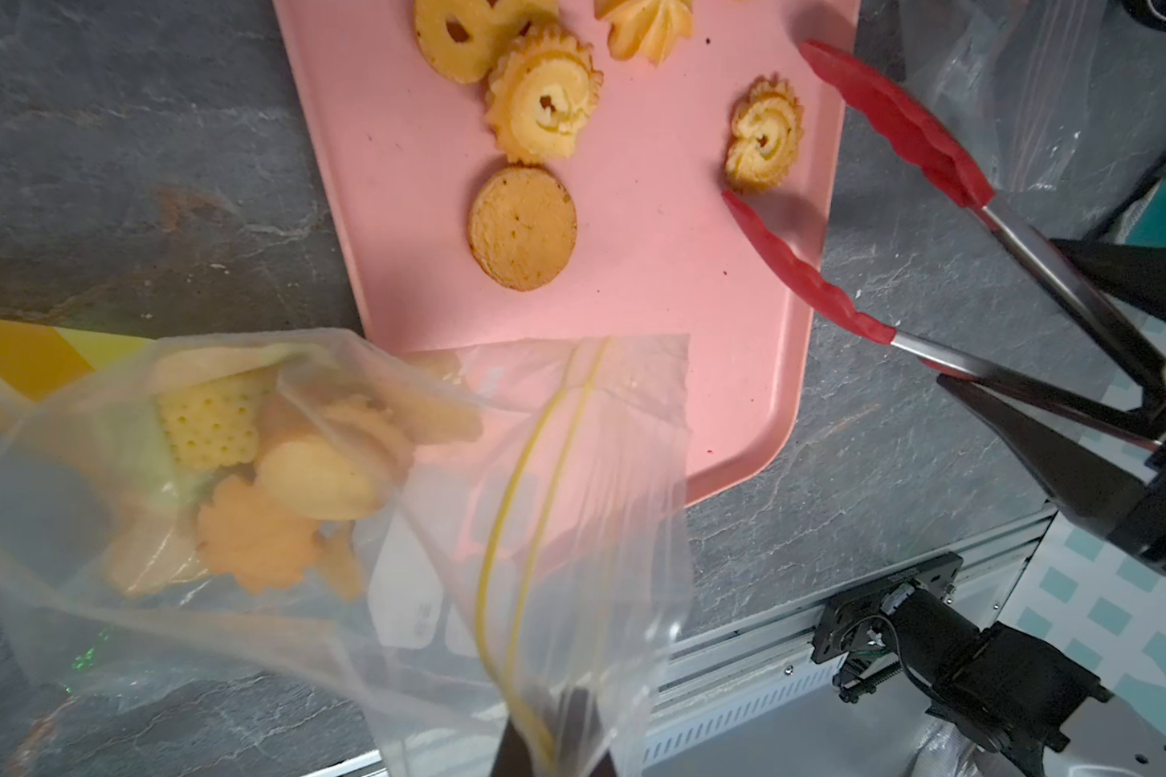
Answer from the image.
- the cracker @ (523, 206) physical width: 1.6 inches.
